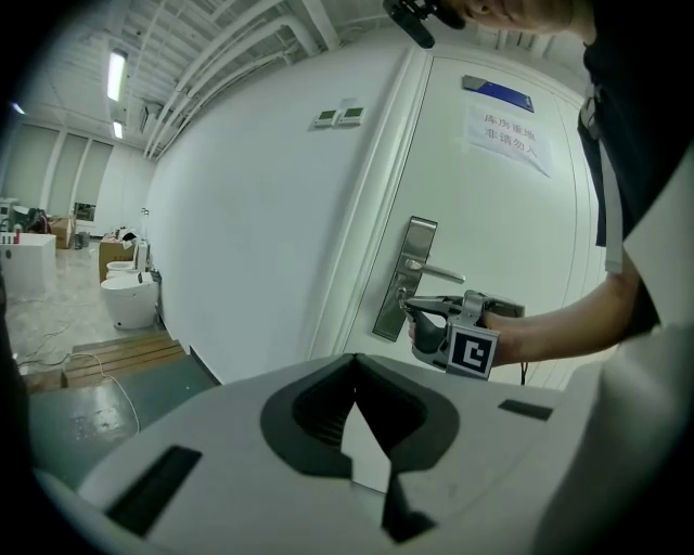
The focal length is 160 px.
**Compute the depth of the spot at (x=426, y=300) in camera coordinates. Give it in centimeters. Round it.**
27

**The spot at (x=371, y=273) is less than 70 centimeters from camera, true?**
yes

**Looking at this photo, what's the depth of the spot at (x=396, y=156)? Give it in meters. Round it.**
0.41

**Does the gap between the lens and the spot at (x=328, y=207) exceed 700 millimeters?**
no

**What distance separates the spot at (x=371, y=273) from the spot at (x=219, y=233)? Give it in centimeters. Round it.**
78

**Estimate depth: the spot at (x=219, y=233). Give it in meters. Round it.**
0.69

